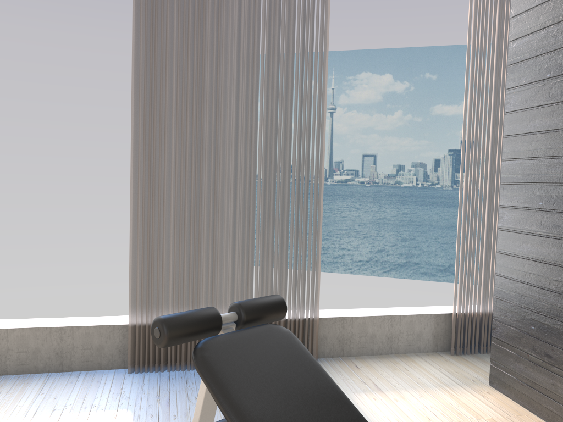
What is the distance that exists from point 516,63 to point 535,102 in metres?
0.28

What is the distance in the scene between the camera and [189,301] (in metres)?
2.79

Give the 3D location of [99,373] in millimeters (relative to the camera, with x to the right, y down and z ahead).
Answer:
(-1023, 912, 2738)

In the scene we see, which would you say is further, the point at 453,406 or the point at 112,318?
the point at 112,318

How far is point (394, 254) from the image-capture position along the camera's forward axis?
31544mm

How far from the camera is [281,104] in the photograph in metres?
2.85

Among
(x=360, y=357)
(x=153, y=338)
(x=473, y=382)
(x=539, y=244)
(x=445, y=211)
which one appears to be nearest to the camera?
(x=153, y=338)

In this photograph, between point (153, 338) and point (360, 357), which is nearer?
point (153, 338)

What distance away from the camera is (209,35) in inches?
107

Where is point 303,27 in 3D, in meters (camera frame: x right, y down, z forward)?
(0.13, -1.07, 2.85)

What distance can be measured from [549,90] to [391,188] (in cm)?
2964

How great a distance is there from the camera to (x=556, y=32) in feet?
7.56

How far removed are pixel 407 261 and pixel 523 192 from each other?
29795mm

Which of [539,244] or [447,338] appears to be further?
[447,338]

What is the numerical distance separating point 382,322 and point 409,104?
2959cm

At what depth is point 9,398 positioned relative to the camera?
240 centimetres

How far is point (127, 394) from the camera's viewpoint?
248 centimetres

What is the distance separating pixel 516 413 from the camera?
7.90 ft

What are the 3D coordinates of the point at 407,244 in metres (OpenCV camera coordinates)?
(8.09, 2.13, 31.24)

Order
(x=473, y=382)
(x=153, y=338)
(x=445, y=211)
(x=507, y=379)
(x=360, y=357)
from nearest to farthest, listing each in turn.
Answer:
(x=153, y=338)
(x=507, y=379)
(x=473, y=382)
(x=360, y=357)
(x=445, y=211)

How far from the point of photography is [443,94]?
99.0ft

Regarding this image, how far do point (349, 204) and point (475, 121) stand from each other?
29.2 m

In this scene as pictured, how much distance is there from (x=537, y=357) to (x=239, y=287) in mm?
1590
